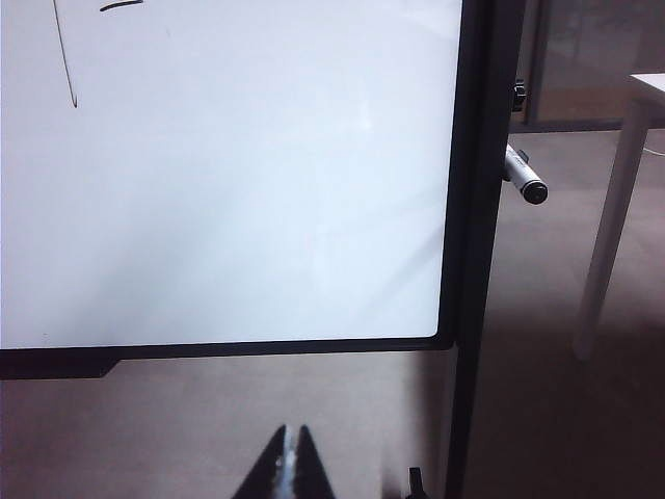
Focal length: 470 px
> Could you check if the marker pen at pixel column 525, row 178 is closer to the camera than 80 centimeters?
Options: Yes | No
Yes
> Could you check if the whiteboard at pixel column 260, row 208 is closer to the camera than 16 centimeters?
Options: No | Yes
No
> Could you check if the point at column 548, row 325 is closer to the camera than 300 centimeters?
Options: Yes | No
Yes
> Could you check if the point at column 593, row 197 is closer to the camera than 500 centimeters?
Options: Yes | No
Yes
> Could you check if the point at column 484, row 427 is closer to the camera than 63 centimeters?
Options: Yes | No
No
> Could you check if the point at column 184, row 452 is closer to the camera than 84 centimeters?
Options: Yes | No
No
